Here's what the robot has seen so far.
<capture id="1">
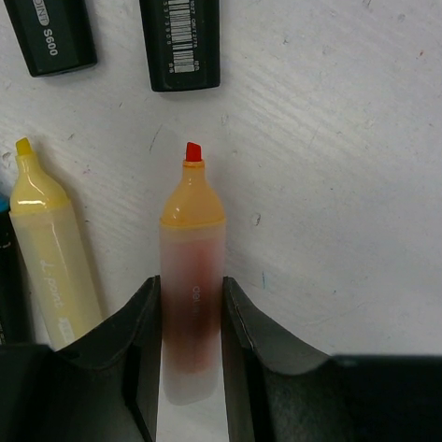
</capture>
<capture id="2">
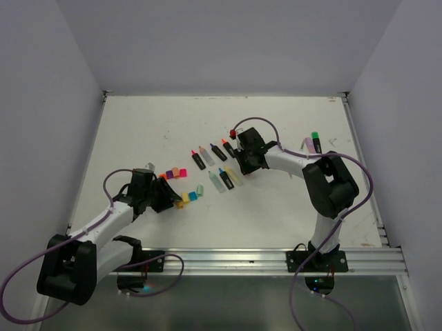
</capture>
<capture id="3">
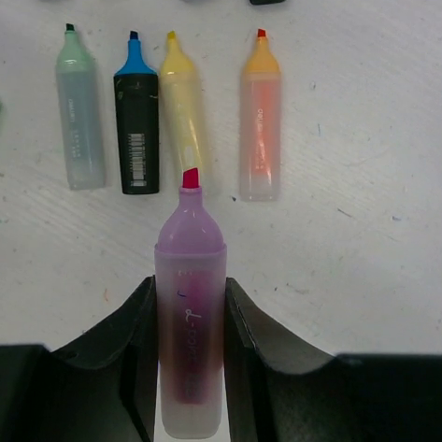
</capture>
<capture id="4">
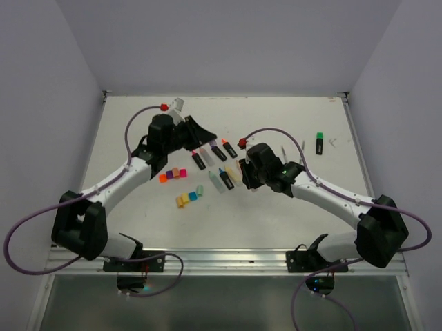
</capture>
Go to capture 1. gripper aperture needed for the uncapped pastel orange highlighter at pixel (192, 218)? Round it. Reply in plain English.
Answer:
Somewhere near 2cm.
